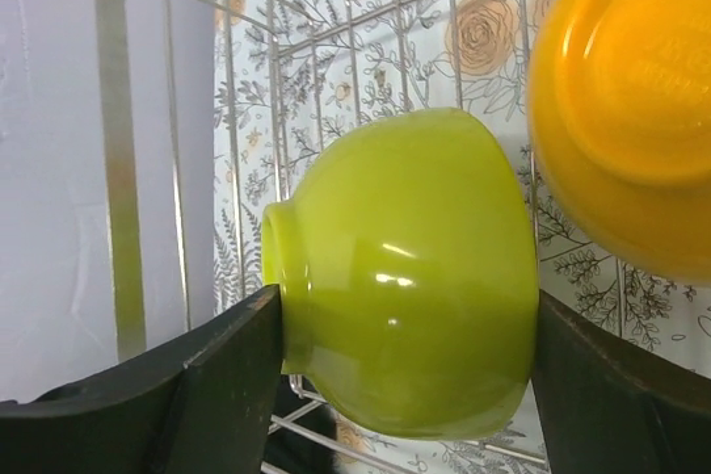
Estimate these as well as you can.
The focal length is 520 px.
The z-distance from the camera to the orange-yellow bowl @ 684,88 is 102 mm.
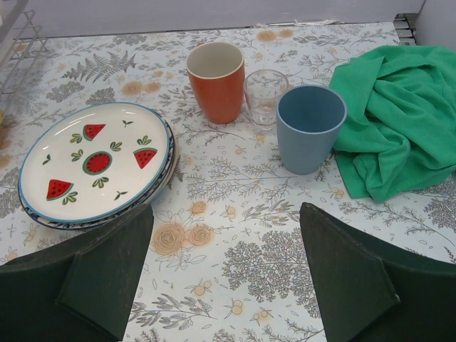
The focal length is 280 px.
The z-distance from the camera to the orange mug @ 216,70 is 427 mm.
